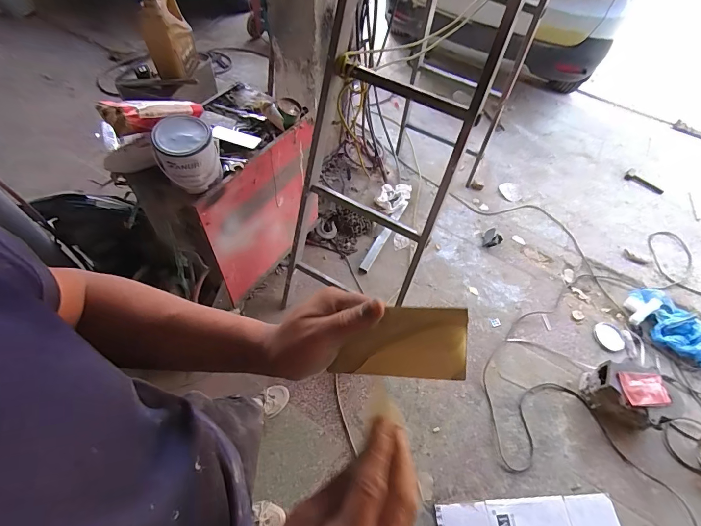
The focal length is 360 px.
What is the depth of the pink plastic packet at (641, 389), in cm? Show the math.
Opposite edges: (617, 372), (670, 403)
Real size ≈ 24.0 cm
Size in pixels = sqrt((670 - 617)^2 + (403 - 372)^2) = 61 px
Distance = focal length * real size / size in pixels = 360 * 24.0 / 61 = 141.6 cm
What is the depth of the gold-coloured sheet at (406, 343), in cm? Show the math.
Opposite edges: (327, 368), (466, 373)
Real size ≈ 12.8 cm
Size in pixels = sqrt((466 - 327)^2 + (373 - 368)^2) = 139 px
Distance = focal length * real size / size in pixels = 360 * 12.8 / 139 = 33.2 cm
